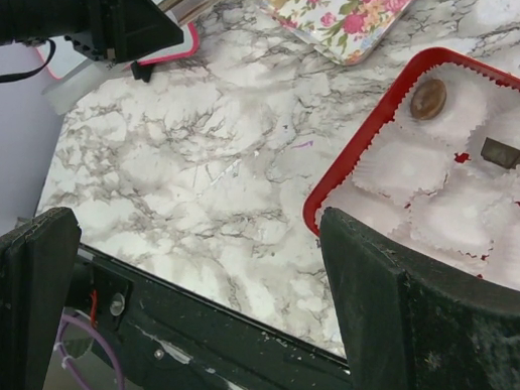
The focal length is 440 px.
Input: As the wrist camera sees it, which direction, left or right, takes the gripper away from contact with the brown round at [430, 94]?
Output: left
Input: If a tool sits on the right side of the brown round in the camera's view and pushes it sideways, will the brown round move away from the gripper?
Output: no
Input: Would you be wrong to say the red box at [433, 56] is in neither the centre nor the left of the picture?
Output: no
Input: Pushed sideways the long way to the frame's border, which border does the red box at [433, 56] hit, right or left?
Output: left
